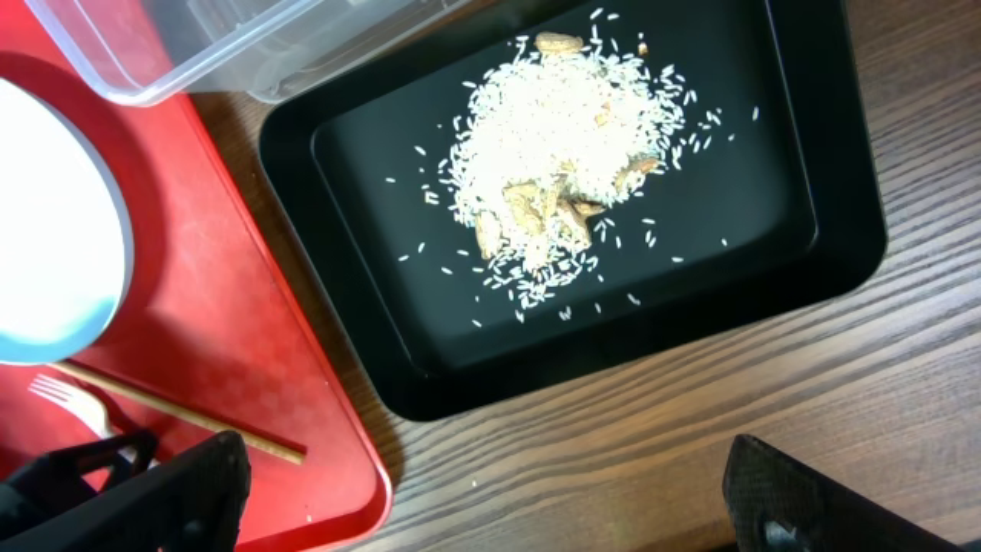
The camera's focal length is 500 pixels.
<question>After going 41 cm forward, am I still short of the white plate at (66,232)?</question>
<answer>Nope</answer>
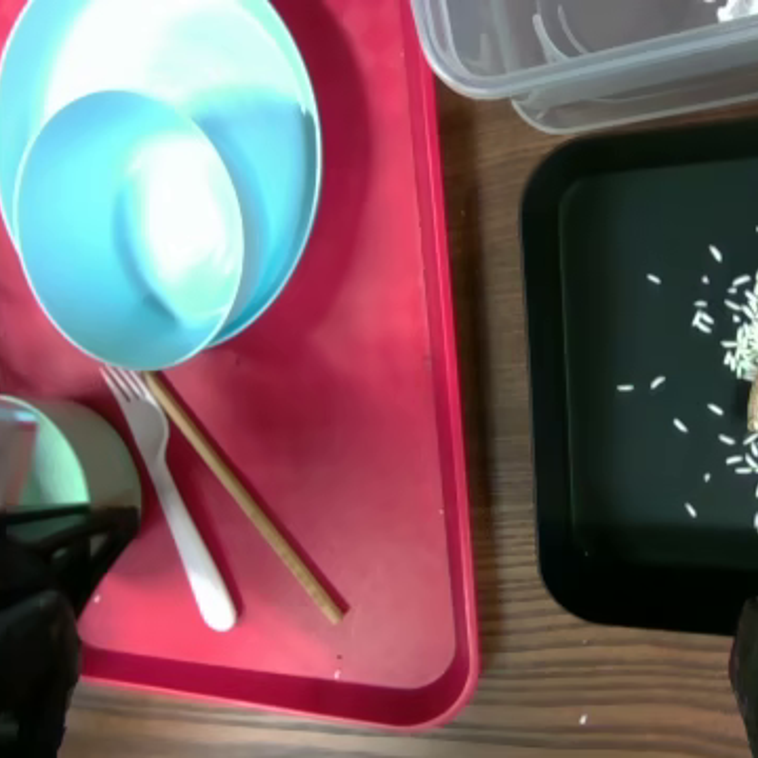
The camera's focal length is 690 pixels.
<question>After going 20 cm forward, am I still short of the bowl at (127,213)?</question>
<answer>Yep</answer>
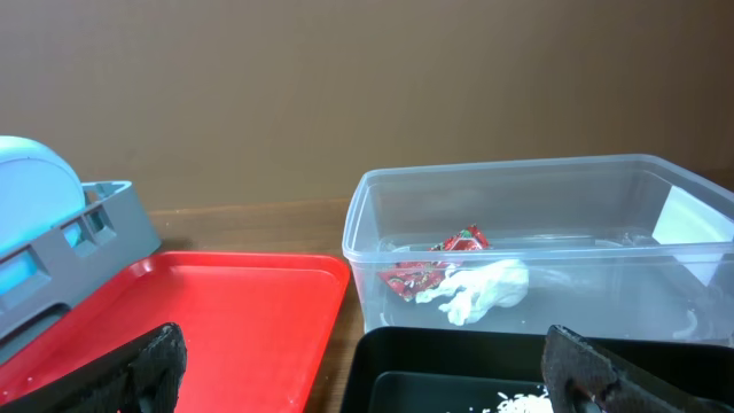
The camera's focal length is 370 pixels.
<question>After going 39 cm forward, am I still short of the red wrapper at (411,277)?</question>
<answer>Nope</answer>
